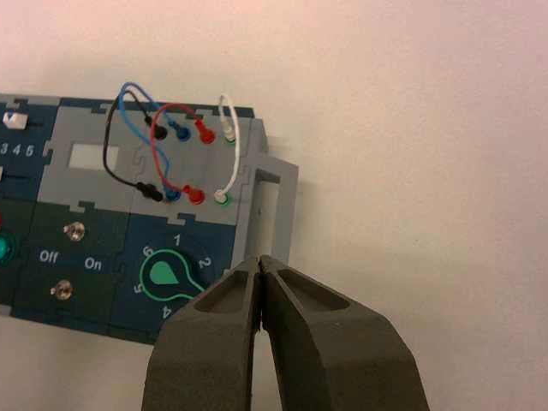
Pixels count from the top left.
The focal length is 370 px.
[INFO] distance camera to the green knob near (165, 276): 287 mm.
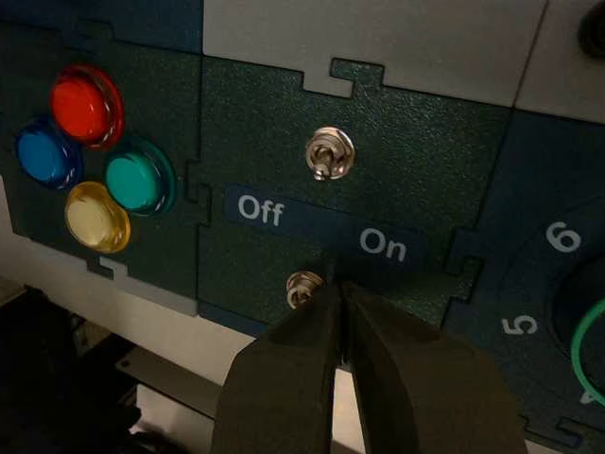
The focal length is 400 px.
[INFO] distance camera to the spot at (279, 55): 127 mm.
